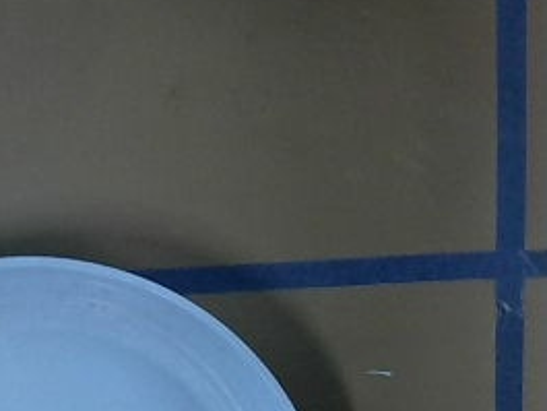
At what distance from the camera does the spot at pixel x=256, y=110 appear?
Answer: 33.7 centimeters
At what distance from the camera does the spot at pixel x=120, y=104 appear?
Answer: 33.1 centimeters
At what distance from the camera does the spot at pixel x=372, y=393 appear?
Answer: 35.2 centimeters
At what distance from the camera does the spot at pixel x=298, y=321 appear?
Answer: 34.6 centimeters
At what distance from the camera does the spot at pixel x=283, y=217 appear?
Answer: 34.2 centimeters
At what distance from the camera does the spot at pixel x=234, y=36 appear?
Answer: 33.4 centimeters
